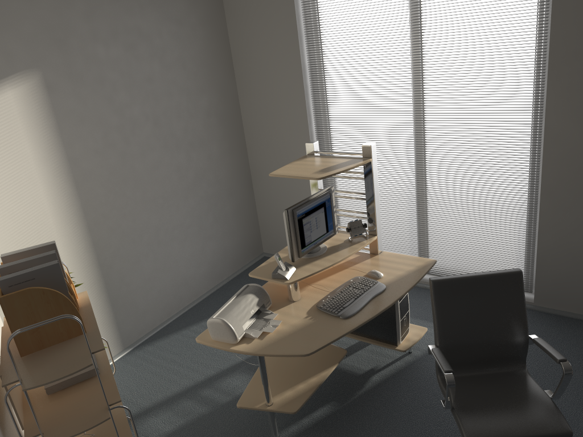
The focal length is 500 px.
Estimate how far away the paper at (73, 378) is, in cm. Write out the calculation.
Edges: (46, 391), (95, 369)
Actual size ~ 23.9 cm
Size in the image = sqrt((95 - 46)**2 + (391 - 369)**2) = 54 px
Distance from the camera = focal length * actual size / size in the image = 500 * 23.9 / 54 = 221.3 cm
